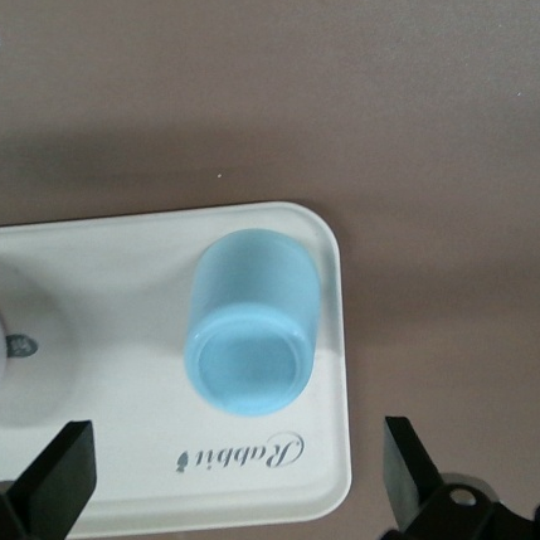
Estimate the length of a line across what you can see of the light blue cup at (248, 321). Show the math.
Actual span ≈ 5.8 cm
Endpoints: (190, 314), (317, 330)
Span in the image = √((317 - 190)² + (330 - 314)²) = 128 px
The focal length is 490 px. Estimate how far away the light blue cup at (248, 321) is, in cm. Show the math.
Depth = focal length × actual span / span in the image = 490 × 5.8 / 128 = 22.2 cm
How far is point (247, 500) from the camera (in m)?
0.337
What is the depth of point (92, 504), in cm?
33.9
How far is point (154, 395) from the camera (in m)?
0.313
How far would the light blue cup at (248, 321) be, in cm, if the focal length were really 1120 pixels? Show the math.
Depth = focal length × actual span / span in the image = 1120 × 5.8 / 128 = 50.8 cm
